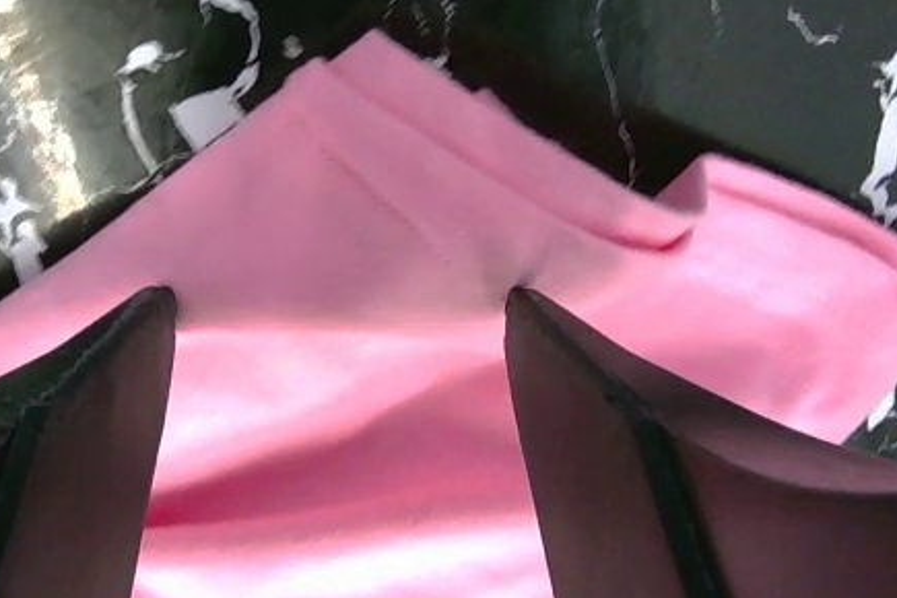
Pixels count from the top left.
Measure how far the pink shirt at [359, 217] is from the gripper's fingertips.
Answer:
approximately 19 millimeters
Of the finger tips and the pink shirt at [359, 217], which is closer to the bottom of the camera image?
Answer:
the finger tips
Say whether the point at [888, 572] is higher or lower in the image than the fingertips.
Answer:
lower
